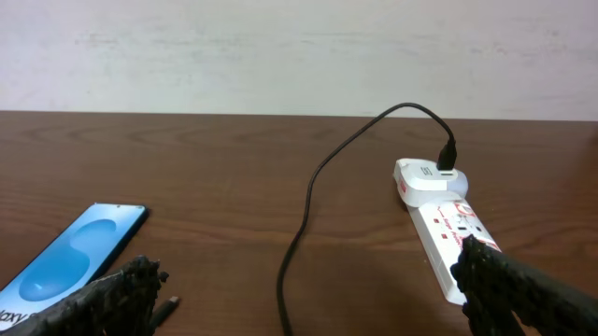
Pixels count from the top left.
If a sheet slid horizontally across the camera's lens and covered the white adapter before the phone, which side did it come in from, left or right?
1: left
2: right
2
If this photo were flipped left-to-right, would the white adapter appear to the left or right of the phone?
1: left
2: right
1
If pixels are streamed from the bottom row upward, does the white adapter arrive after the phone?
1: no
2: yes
2
